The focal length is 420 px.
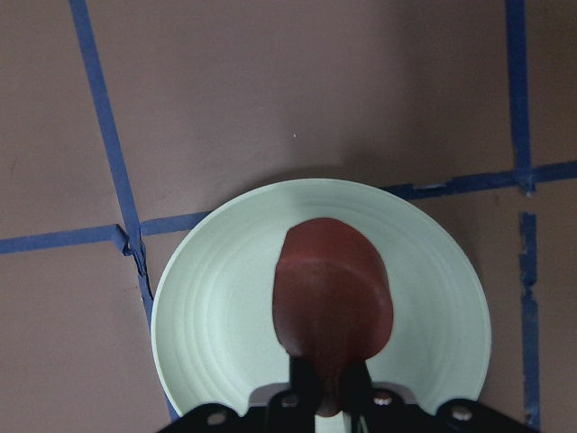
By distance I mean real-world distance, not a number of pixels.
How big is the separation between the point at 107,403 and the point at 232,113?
223 mm

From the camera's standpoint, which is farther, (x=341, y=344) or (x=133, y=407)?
(x=133, y=407)

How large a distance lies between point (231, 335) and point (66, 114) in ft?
0.563

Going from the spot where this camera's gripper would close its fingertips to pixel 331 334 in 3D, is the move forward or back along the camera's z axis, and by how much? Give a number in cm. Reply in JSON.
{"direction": "back", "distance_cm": 3.1}

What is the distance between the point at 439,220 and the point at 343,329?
145mm

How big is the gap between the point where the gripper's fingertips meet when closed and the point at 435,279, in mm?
113

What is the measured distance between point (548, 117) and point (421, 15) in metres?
0.091

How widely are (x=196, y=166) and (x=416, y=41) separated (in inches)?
5.73

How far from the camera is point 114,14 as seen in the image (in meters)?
0.241

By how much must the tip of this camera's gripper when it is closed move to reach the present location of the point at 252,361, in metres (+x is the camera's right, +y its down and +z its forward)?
(-0.037, 0.037, 0.115)

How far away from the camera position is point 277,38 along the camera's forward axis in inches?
9.29

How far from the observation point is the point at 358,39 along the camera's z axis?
0.232 metres

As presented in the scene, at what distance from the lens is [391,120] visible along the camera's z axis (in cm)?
24.0

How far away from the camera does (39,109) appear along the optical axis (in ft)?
0.842

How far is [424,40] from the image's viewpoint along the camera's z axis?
229 millimetres

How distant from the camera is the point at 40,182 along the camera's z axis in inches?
10.49

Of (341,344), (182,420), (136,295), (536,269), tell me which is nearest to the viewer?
(182,420)

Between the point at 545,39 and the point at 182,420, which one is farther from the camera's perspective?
the point at 545,39

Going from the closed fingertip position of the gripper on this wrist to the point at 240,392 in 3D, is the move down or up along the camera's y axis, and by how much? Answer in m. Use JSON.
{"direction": "down", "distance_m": 0.059}

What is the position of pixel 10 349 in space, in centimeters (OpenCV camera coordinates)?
(-19.9, 9.3, 29.5)

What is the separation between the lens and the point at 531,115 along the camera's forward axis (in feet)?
0.763

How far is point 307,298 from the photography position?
128 millimetres

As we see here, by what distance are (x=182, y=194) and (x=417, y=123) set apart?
0.147m

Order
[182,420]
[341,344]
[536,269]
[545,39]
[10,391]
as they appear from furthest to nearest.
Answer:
[10,391]
[536,269]
[545,39]
[341,344]
[182,420]

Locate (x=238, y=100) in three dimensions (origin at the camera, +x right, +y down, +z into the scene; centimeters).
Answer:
(-3.1, -6.9, 24.5)

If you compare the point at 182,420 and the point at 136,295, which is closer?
the point at 182,420

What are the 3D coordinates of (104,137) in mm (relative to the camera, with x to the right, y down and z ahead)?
(-115, -50, 257)
